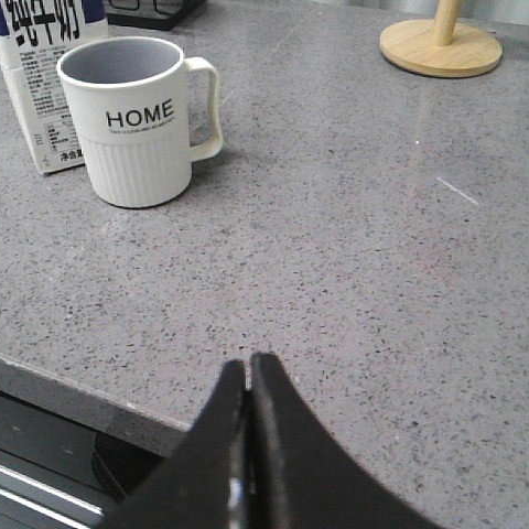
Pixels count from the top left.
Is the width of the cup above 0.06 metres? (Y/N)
Y
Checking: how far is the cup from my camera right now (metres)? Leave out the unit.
0.330
